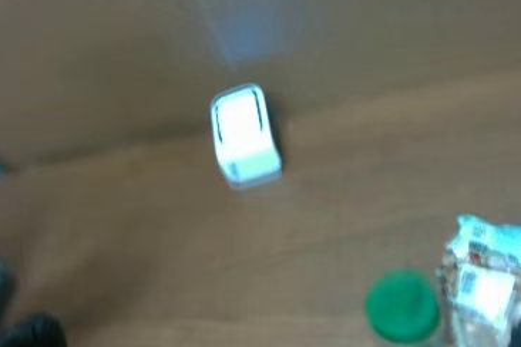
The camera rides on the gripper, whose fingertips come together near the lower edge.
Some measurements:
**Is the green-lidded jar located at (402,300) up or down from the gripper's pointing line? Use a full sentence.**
In the gripper's own frame, the vertical direction toward the green-lidded jar located at (402,300) is down.

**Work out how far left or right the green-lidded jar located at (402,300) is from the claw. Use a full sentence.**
The left-right offset of the green-lidded jar located at (402,300) with respect to the end effector is 99 millimetres to the right.

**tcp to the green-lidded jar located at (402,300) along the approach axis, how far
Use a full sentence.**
The remaining forward travel before the fingers are even with the green-lidded jar located at (402,300) is 254 millimetres.

